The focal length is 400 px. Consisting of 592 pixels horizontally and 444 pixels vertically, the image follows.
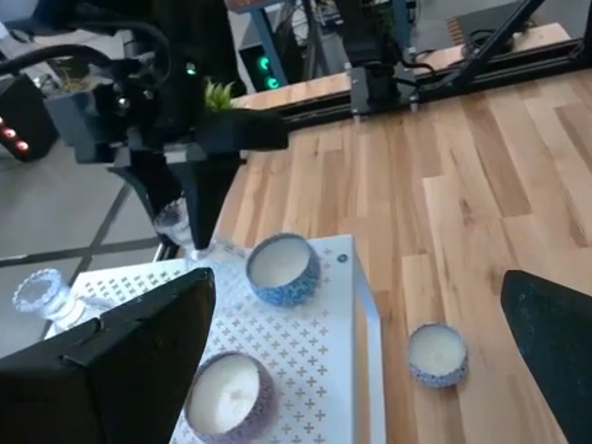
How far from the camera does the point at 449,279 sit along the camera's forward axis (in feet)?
1.580

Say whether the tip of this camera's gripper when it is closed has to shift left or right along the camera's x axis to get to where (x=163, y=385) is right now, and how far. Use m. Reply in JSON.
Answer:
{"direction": "left", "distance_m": 0.045}

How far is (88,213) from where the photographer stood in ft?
8.317

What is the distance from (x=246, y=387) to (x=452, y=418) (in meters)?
0.231

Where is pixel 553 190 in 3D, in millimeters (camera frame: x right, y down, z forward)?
(349, -43, 517)

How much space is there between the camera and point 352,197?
2.086 feet

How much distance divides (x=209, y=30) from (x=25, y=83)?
3.688m

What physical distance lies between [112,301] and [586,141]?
65.8 cm

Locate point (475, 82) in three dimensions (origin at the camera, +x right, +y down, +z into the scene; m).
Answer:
(0.329, -0.256, 0.709)

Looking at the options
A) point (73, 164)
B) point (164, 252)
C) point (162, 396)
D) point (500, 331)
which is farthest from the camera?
point (73, 164)

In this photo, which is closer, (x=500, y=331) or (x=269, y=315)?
(x=269, y=315)

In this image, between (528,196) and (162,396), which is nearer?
(162,396)

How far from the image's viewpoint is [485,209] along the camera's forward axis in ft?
1.753

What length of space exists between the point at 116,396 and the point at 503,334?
44.1 cm

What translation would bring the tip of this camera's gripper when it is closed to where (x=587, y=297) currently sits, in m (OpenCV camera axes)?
(0.047, -0.003, -0.025)

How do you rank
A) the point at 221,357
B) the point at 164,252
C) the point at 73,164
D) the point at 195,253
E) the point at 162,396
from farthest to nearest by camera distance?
the point at 73,164 → the point at 164,252 → the point at 195,253 → the point at 221,357 → the point at 162,396

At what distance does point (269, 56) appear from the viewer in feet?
6.089

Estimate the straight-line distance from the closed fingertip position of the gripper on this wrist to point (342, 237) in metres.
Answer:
0.269

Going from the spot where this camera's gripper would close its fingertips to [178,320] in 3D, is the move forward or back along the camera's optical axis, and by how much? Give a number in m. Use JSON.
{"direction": "back", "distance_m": 0.020}

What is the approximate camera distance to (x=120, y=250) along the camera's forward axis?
2184 millimetres

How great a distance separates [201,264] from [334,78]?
24.38 inches

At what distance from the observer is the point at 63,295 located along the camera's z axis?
1.116ft

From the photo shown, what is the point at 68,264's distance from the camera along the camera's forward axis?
7.373 feet

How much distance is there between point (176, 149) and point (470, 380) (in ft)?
1.172

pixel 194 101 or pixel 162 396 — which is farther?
pixel 194 101

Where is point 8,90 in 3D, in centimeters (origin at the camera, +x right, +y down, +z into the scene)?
(-215.3, -98.5, 313.3)

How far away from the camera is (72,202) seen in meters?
2.675
